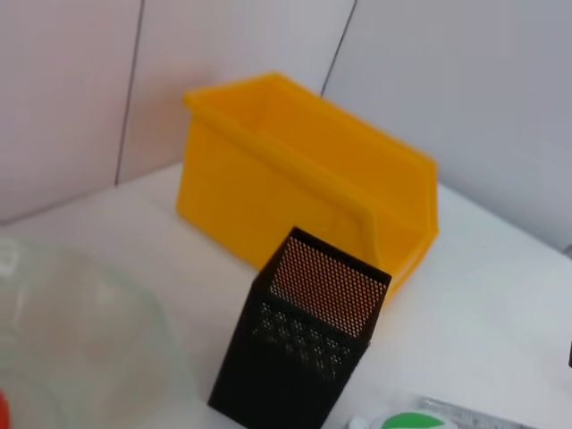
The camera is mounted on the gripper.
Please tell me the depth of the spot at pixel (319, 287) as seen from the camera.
36.5 cm
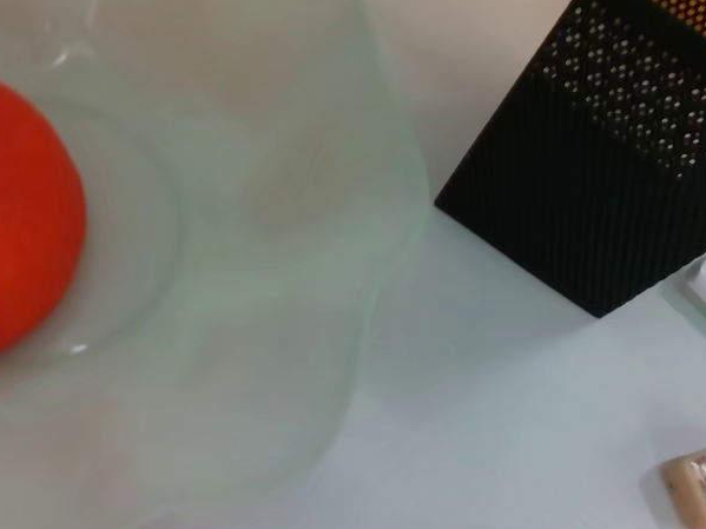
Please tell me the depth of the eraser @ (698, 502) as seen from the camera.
22.5 cm
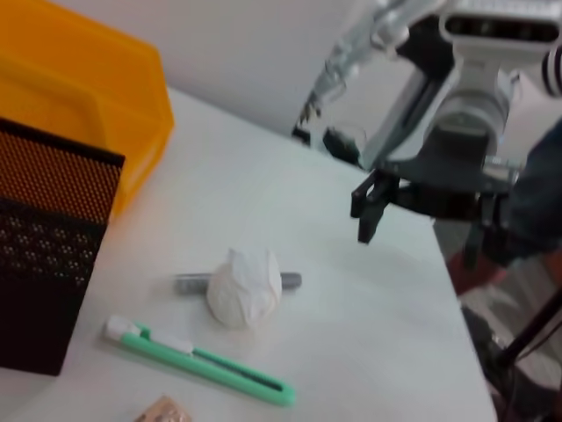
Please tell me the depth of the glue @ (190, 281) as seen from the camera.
39.0 cm
